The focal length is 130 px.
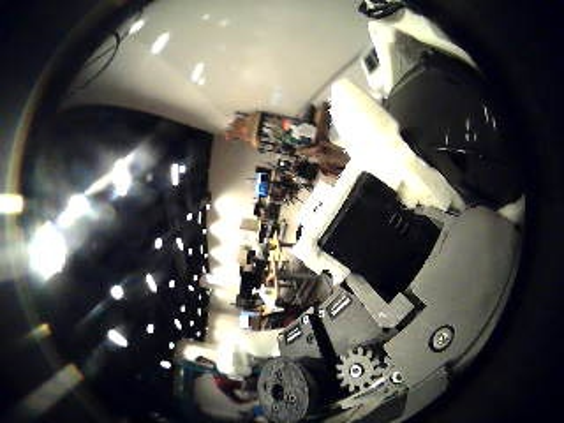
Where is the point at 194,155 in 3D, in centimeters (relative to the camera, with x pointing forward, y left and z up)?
(426.3, 317.2, 197.4)

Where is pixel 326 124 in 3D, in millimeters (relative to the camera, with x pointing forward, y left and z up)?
(1045, -431, 768)

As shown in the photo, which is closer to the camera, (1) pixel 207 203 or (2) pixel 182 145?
(2) pixel 182 145

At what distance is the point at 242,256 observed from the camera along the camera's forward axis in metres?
5.700

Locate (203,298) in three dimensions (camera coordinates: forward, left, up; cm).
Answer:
(556.4, 401.4, -477.5)

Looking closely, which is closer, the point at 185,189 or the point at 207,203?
the point at 185,189

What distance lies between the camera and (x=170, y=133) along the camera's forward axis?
2.730 metres

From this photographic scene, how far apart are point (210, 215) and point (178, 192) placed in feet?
7.555

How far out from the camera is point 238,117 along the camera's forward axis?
6.155 ft

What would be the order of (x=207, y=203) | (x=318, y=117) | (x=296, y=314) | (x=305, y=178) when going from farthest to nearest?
(x=207, y=203), (x=305, y=178), (x=296, y=314), (x=318, y=117)

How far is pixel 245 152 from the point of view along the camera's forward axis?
5350 millimetres

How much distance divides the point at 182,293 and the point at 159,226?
3.087 meters

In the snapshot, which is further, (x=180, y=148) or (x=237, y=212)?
(x=237, y=212)

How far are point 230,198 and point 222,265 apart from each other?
342.9 cm

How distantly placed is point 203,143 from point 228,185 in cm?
209.9

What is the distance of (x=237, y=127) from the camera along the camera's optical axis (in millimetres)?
1879

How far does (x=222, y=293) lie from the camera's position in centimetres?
589.7

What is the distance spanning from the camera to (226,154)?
17.572 ft

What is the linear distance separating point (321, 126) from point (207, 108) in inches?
84.59

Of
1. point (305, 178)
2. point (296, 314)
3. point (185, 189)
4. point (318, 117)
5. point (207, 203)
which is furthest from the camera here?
point (207, 203)

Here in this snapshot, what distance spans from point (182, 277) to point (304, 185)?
5.555 metres

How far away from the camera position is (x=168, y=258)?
3421mm

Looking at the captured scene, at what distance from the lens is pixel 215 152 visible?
17.539ft
